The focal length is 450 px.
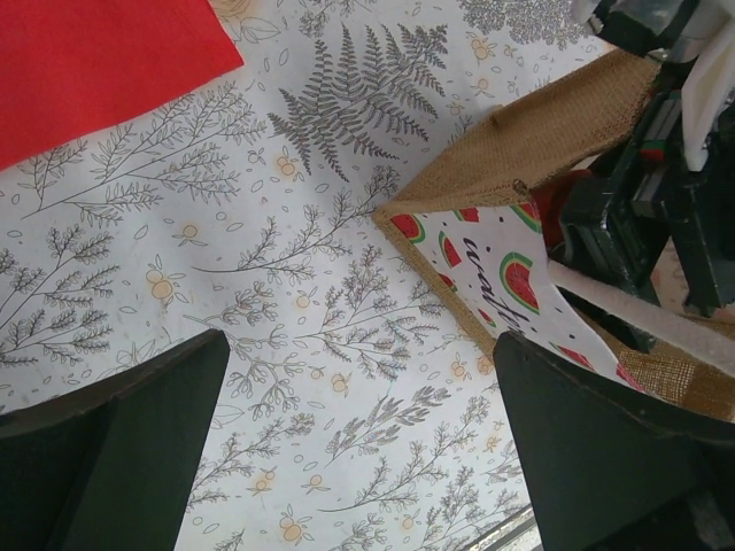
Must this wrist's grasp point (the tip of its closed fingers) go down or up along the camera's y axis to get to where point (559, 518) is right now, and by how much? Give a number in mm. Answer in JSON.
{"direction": "down", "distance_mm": 36}

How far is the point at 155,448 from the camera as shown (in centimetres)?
10.1

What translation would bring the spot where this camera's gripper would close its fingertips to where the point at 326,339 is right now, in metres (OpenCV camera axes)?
(-0.028, 0.023, 0.180)

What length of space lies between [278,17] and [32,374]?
0.281 m

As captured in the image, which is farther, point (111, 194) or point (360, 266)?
point (360, 266)

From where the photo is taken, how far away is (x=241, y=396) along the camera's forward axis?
1.027ft

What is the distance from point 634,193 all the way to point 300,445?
27.1cm

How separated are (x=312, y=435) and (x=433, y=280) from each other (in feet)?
0.481

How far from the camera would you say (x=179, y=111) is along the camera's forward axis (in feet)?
0.943

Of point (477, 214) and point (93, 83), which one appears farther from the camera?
point (93, 83)

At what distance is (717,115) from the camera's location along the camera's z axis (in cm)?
15.1

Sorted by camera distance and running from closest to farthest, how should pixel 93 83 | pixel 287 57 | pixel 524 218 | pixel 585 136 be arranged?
pixel 524 218 → pixel 585 136 → pixel 93 83 → pixel 287 57

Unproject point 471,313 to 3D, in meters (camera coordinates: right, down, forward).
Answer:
(0.077, 0.024, 0.340)

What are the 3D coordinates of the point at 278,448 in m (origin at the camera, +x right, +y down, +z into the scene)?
(-0.067, 0.121, 0.324)

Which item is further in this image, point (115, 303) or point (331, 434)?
point (331, 434)

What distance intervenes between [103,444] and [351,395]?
26.5 centimetres

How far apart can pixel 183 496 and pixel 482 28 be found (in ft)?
1.227

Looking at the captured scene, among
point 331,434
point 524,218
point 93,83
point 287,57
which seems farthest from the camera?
point 331,434

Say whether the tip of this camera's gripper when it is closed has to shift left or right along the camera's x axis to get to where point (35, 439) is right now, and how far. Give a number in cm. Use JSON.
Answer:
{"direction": "left", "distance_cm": 4.6}

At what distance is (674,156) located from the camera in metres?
0.151

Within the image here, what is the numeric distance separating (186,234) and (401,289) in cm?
15.8

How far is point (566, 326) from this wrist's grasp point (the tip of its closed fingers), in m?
0.129

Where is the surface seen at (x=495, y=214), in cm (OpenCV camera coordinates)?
(5.8, -3.2, 20.7)

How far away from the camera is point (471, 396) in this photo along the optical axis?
0.371 m

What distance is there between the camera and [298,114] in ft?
1.020

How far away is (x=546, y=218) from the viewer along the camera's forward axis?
0.207 metres

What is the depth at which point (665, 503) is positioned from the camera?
66mm
